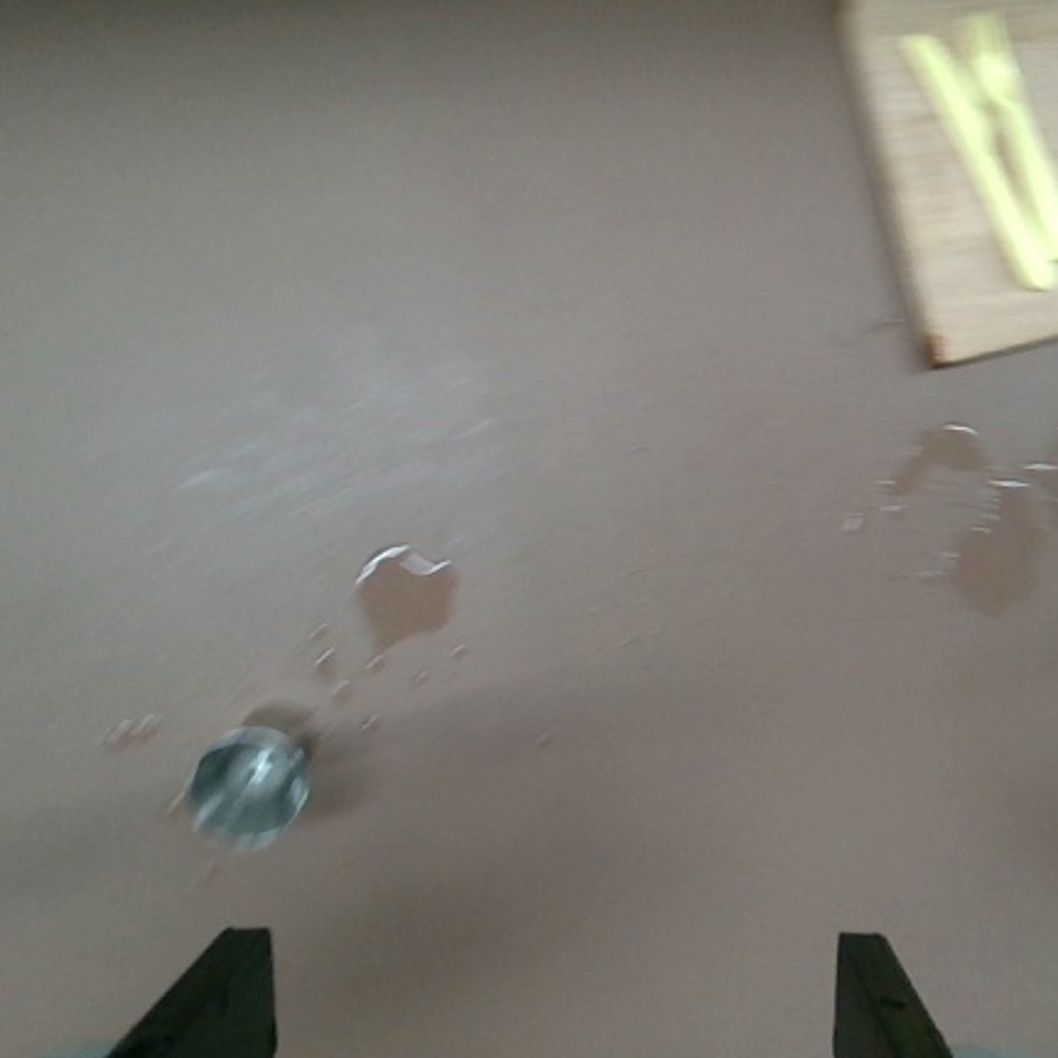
Q1. If you cut the picture in two and binned the half with the small metal jigger @ x=249, y=786, which half, left or right, did you bin?
A1. left

Q2. Suppose a toss meant for the little puddle @ x=408, y=592 hit the small metal jigger @ x=249, y=786 instead. Did it go wide to the right or left of the target, as seen by the camera?
A2. left

Q3. If y counts upward from the bottom of the image, does max(y of the little puddle @ x=408, y=592, y of the small metal jigger @ x=249, y=786) equal the y of the little puddle @ x=408, y=592?
A3. yes

